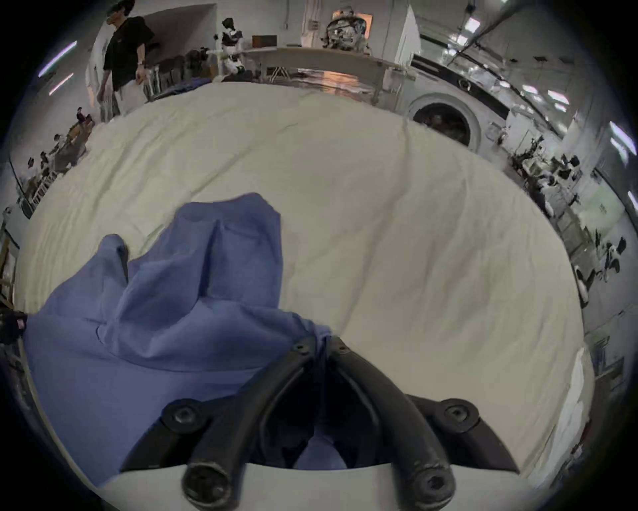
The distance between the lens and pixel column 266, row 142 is 8.9 inches.
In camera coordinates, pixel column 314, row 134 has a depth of 9.8 inches.
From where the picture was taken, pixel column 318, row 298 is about 5.1 inches away.
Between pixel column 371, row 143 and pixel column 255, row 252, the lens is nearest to pixel column 255, row 252.
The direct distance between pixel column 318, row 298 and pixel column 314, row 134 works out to 9.7 inches.
